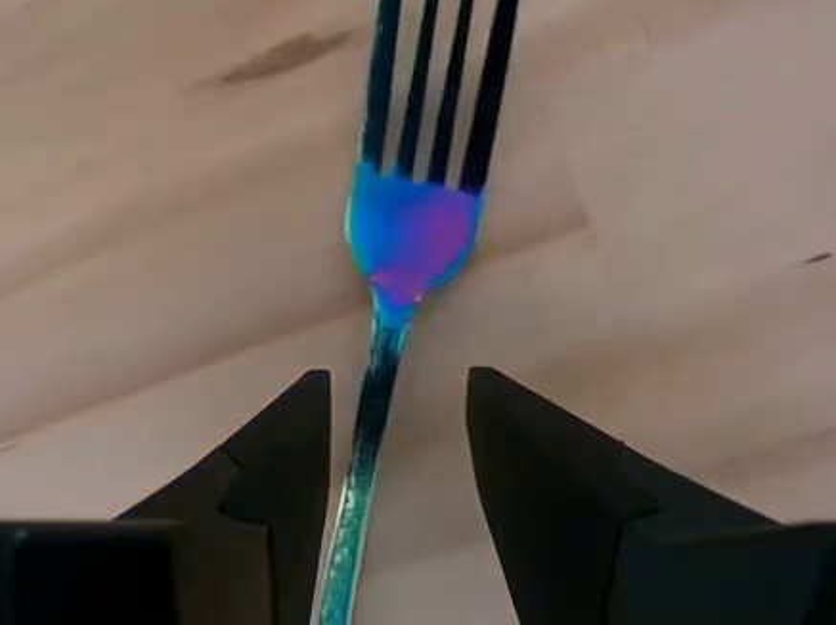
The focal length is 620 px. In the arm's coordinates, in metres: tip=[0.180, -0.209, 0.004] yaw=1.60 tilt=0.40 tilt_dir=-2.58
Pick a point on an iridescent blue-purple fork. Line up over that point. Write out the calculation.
Iridescent blue-purple fork: at (408, 224)
Where the gripper would land: (415, 377)
Offset right in the image ~ -0.001 m
Offset up in the image ~ 0.030 m
Image right, in the arm's axes = (cos(yaw), sin(yaw)) = (cos(1.60), sin(1.60)) = (-0.029, 1.000)
Image up, in the arm's axes = (-sin(yaw), cos(yaw)) = (-1.000, -0.029)
Move = offset right * image right + offset up * image up = -0.001 * (-0.029, 1.000) + 0.030 * (-1.000, -0.029) = (-0.030, -0.002) m
Target = tip + move = (0.180, -0.209) + (-0.030, -0.002) = (0.150, -0.211) m
Distance to move = sqrt((-0.030)**2 + (-0.002)**2) = 0.030 m
Lined up to begin with (within 0.02 m)? 0.030 >= 0.02, so no
